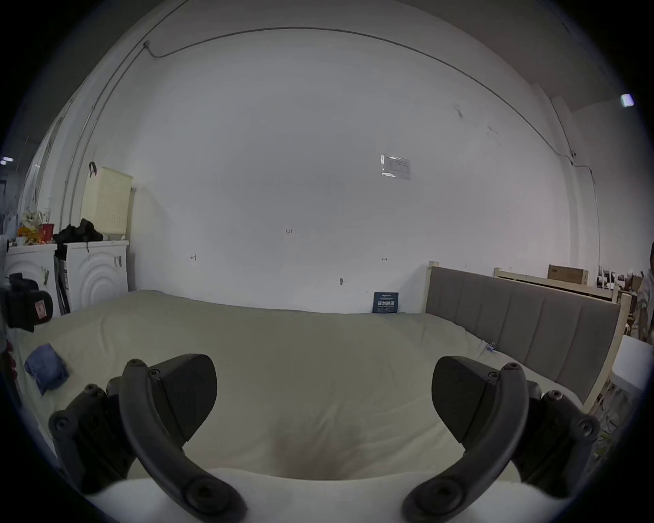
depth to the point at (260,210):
1.114 metres
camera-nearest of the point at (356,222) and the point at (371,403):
The point at (371,403)
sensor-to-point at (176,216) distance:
1.055 metres
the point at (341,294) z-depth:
1.197 metres
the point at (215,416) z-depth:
0.285 metres
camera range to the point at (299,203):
1.133 metres
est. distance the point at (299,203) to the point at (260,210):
0.245 metres
